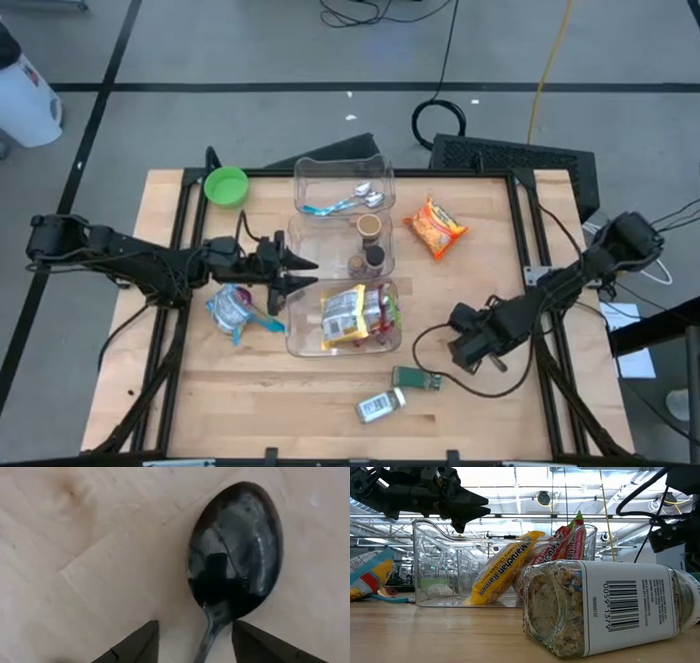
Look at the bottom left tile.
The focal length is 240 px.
* **the dark metal spoon at [234, 550] offset above or below gripper aim (wrist camera):** 3.8 cm up.
* **the dark metal spoon at [234, 550] left or right of hand:** Right.
